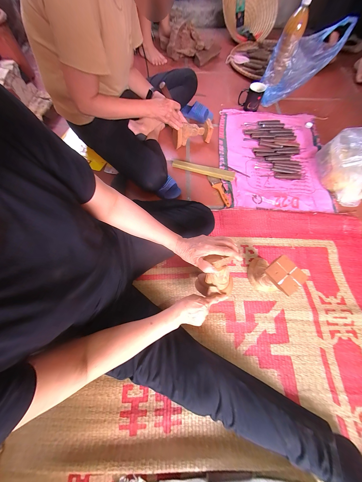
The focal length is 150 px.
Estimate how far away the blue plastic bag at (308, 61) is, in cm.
73.7
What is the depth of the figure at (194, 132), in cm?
73.6
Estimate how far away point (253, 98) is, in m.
0.760
